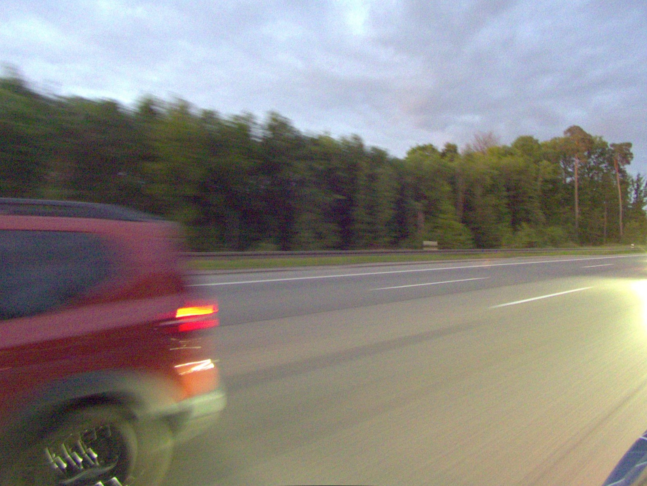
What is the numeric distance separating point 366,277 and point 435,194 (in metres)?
45.7

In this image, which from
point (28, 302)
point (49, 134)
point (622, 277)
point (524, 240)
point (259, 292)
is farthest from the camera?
point (524, 240)

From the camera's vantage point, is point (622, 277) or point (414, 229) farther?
point (414, 229)

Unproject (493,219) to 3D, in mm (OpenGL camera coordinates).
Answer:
(26071, 3457, -60983)

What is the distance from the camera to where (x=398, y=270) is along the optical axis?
61.8 ft

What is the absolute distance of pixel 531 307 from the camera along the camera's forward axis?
8.89 m

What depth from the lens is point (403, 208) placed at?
67789mm

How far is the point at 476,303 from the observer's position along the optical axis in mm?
9312

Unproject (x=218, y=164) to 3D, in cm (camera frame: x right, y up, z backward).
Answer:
(-933, 675, -3588)

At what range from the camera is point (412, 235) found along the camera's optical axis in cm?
5535

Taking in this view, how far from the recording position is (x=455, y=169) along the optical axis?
68878 millimetres

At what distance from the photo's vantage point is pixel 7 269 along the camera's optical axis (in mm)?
1949

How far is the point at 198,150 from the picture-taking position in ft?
111

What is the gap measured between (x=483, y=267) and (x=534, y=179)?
6212 centimetres

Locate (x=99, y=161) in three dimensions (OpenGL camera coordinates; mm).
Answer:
(-19460, 6840, -35213)

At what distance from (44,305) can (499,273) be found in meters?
18.0

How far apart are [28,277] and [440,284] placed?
1239 cm

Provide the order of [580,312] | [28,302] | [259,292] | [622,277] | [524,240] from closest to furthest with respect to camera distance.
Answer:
[28,302] < [580,312] < [259,292] < [622,277] < [524,240]

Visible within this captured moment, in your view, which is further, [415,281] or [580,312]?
[415,281]

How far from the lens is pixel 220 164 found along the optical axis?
36.7m

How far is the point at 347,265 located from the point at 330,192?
30.5 metres

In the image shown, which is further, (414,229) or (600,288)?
(414,229)

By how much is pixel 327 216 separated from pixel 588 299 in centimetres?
4204
